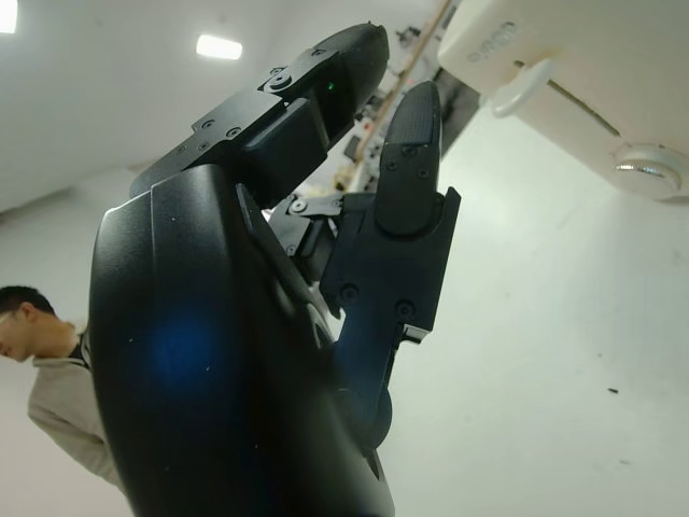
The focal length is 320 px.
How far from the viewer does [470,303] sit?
1.071ft

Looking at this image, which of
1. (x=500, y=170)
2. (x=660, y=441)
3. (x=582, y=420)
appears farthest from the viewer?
(x=500, y=170)

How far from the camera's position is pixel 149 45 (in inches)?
105.10

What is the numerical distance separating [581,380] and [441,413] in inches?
5.08

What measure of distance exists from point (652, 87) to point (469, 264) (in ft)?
0.84

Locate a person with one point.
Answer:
(50, 377)

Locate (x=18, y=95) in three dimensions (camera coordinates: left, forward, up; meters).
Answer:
(2.181, 2.125, 1.063)

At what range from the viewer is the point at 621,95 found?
0.437ft

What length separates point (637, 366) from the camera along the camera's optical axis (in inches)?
6.35

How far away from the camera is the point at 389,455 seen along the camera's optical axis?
12.84 inches

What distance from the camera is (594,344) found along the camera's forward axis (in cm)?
18.9

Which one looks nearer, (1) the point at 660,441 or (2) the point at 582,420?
(1) the point at 660,441

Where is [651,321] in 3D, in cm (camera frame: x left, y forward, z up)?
(-16.7, 16.5, -3.8)

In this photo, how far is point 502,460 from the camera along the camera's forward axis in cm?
20.6

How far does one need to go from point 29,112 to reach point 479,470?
3293mm

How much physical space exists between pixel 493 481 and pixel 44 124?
3.38 meters

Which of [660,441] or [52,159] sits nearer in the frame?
[660,441]

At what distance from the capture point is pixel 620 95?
0.13 meters

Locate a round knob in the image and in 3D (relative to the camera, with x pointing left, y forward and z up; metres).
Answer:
(650, 170), at (-0.151, 0.150, 0.038)
